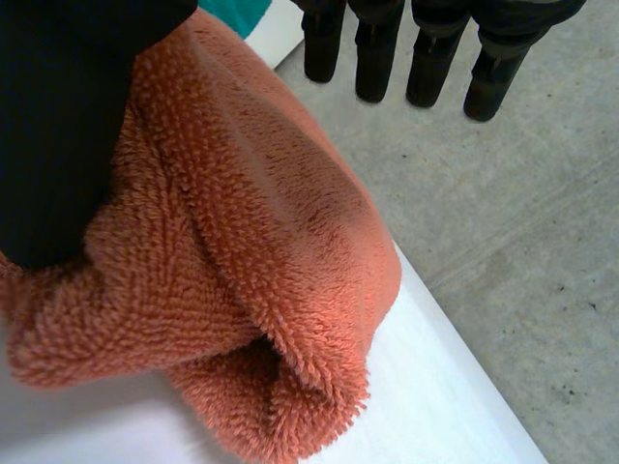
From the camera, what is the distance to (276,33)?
785 millimetres

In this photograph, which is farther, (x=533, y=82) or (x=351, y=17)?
(x=351, y=17)

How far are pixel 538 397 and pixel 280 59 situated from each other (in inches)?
30.66

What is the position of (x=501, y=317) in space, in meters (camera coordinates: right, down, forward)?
(0.284, 0.129, 0.551)

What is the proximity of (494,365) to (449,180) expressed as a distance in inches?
11.40

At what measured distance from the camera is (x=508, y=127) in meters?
0.590

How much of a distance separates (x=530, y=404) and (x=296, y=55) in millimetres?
765

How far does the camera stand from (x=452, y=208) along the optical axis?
612mm

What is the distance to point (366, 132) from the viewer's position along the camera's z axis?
2.332ft

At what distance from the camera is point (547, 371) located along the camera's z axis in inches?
20.16

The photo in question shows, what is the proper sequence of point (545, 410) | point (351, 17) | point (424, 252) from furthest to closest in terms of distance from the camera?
point (351, 17) → point (424, 252) → point (545, 410)

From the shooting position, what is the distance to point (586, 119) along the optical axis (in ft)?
1.769

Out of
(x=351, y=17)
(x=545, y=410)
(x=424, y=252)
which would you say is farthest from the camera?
(x=351, y=17)

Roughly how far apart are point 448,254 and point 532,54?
33.9cm

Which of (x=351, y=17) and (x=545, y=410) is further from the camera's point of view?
(x=351, y=17)

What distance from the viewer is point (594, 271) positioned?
50.6 cm

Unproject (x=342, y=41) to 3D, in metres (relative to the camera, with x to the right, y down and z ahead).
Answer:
(0.075, -0.382, 0.771)

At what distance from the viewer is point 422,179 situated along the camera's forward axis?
644 millimetres

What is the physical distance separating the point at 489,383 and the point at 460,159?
341 mm

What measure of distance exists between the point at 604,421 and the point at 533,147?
0.378 metres

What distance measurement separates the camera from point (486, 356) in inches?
21.71

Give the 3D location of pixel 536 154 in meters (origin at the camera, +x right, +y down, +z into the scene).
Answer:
(0.343, -0.112, 0.564)

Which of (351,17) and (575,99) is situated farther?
(351,17)
